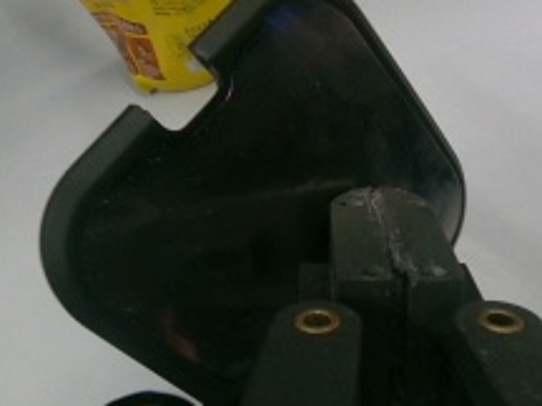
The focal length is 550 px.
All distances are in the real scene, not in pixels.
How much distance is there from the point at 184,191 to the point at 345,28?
45 millimetres

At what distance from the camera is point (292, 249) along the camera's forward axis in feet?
0.38

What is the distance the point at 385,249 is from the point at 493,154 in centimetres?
17.0

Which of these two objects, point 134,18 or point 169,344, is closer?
point 169,344

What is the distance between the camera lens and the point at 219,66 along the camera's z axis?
9.4cm

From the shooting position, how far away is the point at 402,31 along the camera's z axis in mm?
292

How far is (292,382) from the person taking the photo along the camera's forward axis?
6.2cm

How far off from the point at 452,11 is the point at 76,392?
264mm

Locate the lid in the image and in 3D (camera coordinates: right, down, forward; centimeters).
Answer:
(242, 209), at (-0.5, 0.1, 10.1)

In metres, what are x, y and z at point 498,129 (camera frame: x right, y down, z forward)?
(0.105, -0.034, 0.240)

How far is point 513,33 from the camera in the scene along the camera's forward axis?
266mm

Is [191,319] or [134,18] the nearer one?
[191,319]

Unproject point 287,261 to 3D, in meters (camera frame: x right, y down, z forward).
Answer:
(0.004, 0.012, 0.114)

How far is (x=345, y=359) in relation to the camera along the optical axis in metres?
0.07

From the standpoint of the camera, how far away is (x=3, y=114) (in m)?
0.37

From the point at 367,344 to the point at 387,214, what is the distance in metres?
0.03

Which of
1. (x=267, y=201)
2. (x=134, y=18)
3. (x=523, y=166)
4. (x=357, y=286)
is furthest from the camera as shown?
(x=134, y=18)

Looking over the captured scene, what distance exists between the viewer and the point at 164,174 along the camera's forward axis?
0.303 feet
